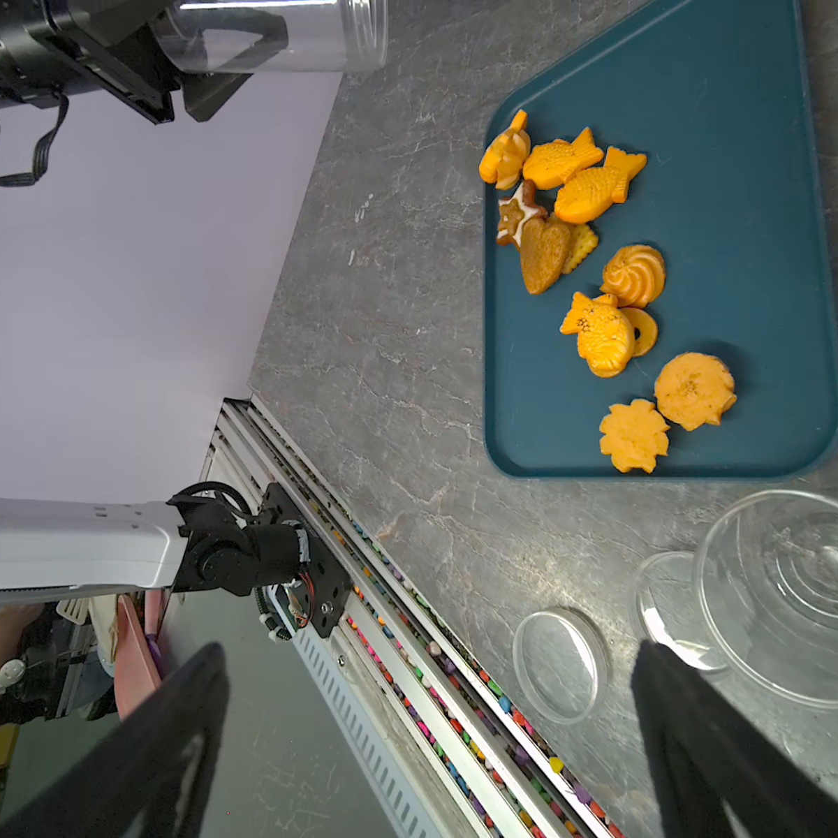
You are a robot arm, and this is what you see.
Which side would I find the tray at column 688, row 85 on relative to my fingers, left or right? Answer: Right.
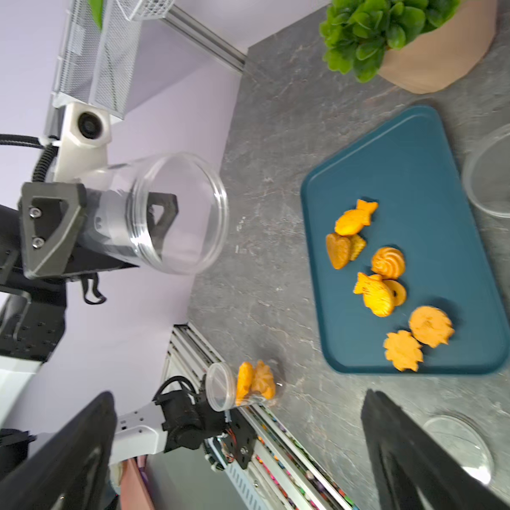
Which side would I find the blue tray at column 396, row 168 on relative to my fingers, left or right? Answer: Right.
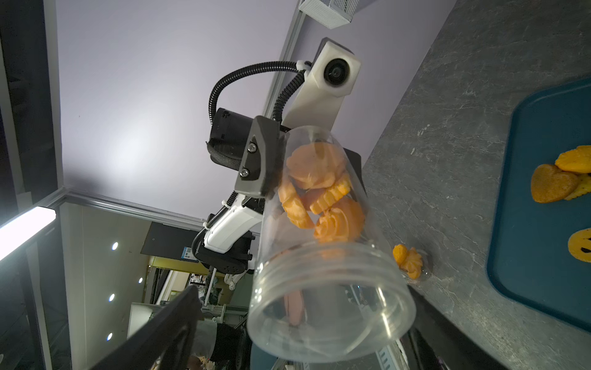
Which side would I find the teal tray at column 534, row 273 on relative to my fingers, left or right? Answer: Right.
